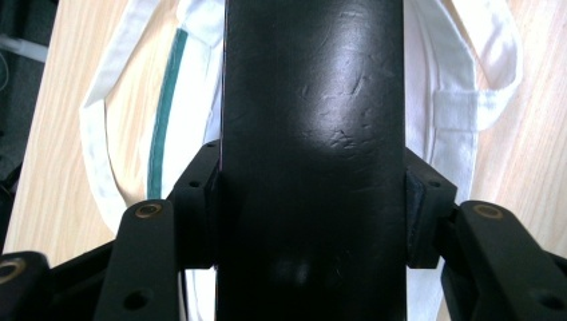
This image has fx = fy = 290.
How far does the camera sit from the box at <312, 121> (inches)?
3.4
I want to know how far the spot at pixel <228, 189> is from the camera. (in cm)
8.6
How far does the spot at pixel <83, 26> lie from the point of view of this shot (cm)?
33.8
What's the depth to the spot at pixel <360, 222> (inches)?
3.3
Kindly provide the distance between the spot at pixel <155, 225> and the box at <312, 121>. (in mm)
50
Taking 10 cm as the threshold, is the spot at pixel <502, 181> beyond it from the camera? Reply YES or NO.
YES
